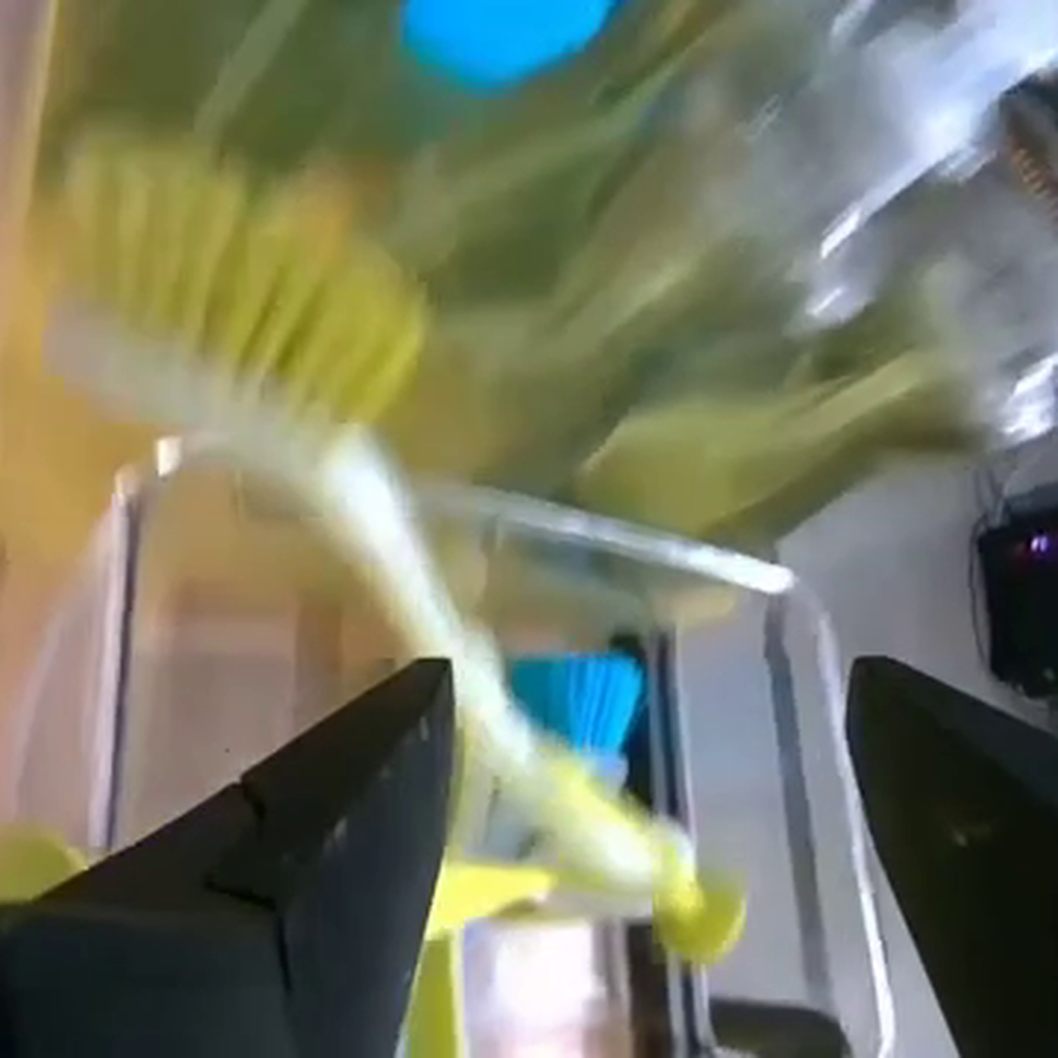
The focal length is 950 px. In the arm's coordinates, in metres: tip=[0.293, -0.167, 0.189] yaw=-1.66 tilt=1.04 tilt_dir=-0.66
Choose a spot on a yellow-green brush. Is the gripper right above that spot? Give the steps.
Yellow-green brush: at (251, 324)
Spot straight below the gripper: (92, 852)
Offset right in the image ≈ -0.027 m, after correcting for the viewing angle (in raw pixels, the point is right of the landing spot)
Offset up in the image ≈ 0.084 m
Image right, in the arm's axes = (cos(yaw), sin(yaw)) = (cos(-1.66), sin(-1.66)) = (-0.089, -0.996)
Image up, in the arm's axes = (-sin(yaw), cos(yaw)) = (0.996, -0.089)
Move = offset right × image right + offset up × image up = -0.027 × (-0.089, -0.996) + 0.084 × (0.996, -0.089) = (0.086, 0.019) m
Target = tip + move = (0.293, -0.167) + (0.086, 0.019) = (0.379, -0.148) m
Length of the move = √(0.086² + 0.019²) = 0.088 m
Lined up (within 0.02 m)? 0.088 ≥ 0.02, so no
